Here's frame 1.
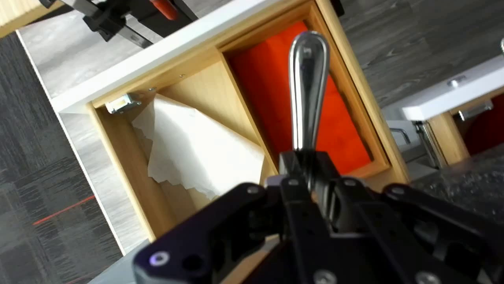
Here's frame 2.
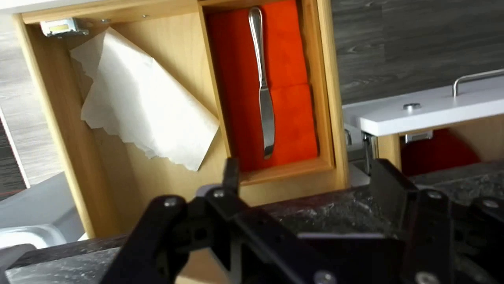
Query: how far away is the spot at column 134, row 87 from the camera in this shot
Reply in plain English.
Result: 433 millimetres or so.
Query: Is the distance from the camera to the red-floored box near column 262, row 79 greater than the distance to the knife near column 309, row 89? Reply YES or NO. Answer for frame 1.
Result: YES
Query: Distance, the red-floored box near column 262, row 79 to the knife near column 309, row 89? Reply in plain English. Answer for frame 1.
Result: Looks like 319 millimetres.
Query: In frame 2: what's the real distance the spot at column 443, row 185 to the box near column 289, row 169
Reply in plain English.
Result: About 199 millimetres, straight-line.
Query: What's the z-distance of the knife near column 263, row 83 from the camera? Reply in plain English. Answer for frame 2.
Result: The camera is 439 millimetres from the knife near column 263, row 83.
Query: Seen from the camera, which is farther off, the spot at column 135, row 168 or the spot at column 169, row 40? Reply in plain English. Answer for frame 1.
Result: It would be the spot at column 135, row 168.
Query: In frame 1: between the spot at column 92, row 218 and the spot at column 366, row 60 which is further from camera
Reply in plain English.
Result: The spot at column 92, row 218 is deeper.
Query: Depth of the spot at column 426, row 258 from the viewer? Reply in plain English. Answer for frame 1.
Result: Maybe 76 millimetres.
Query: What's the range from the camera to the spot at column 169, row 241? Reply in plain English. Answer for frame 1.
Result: The depth is 90 millimetres.
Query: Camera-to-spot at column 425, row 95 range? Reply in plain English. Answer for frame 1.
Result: I'd say 419 millimetres.
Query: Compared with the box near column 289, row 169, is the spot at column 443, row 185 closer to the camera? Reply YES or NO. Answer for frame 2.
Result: YES
